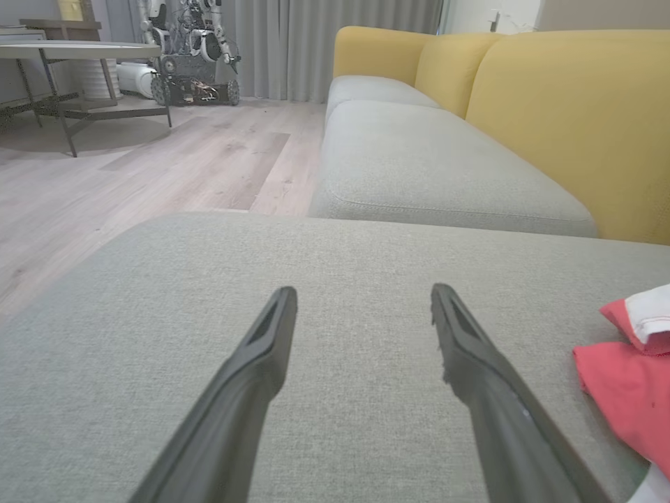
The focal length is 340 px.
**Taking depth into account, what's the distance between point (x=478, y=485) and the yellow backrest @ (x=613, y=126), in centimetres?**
79.8

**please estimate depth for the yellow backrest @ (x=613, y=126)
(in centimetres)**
65.6

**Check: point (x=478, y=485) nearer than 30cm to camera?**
Yep

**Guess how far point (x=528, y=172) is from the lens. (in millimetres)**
766

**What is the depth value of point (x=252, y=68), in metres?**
3.484

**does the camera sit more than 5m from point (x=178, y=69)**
Nope

